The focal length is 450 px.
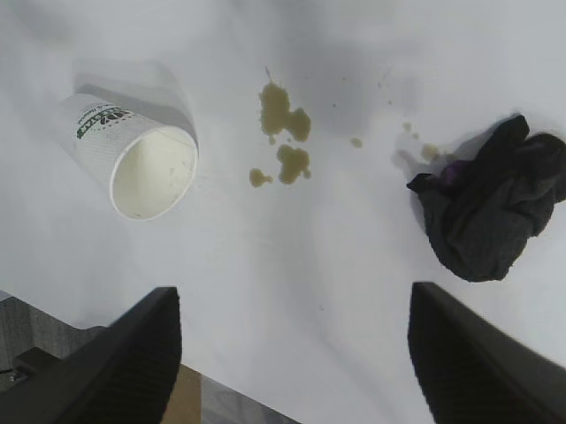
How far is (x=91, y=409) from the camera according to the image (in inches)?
2.80

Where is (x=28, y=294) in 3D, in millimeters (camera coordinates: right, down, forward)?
(-306, 110, 544)

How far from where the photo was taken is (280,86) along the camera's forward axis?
1.129 feet

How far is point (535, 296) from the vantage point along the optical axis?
29.9cm

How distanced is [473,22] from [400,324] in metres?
0.21

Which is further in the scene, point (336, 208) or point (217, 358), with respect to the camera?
point (217, 358)

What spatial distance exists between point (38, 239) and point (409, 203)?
0.42 metres

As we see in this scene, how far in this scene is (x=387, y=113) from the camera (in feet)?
1.02

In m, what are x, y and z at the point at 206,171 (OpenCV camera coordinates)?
(-0.069, -0.026, 0.394)

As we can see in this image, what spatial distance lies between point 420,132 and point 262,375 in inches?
10.13

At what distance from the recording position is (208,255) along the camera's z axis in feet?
1.36

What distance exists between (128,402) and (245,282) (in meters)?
0.32

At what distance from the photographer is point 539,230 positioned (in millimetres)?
262

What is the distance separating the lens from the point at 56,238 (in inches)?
19.75

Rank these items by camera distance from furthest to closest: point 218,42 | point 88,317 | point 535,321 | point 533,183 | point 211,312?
point 88,317 > point 211,312 > point 218,42 > point 535,321 > point 533,183

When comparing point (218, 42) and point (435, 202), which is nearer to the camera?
point (435, 202)

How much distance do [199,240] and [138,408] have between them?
326 millimetres

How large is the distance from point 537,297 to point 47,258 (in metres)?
0.48

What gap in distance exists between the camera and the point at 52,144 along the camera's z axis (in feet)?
1.55

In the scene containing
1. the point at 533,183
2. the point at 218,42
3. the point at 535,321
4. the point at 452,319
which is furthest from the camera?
the point at 218,42

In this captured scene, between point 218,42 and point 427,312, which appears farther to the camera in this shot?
point 218,42

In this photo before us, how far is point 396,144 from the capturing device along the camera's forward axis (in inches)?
12.37

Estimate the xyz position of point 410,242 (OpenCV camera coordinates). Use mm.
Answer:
(90, 29, 327)
